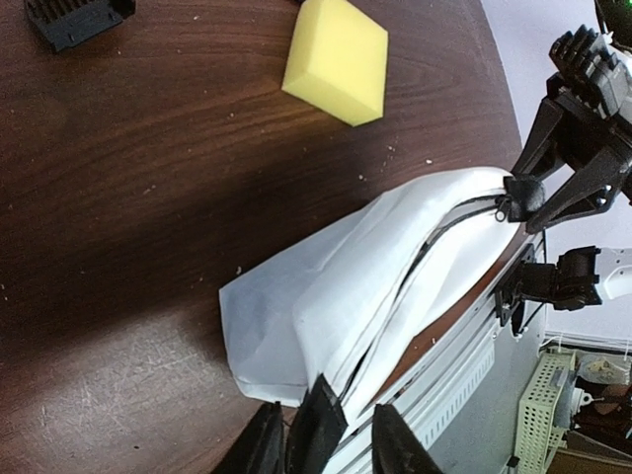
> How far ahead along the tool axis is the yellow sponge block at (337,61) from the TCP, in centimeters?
16.6 cm more.
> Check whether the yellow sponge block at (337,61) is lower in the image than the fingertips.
No.
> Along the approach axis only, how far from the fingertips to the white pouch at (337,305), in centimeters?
It's 4.0 cm.
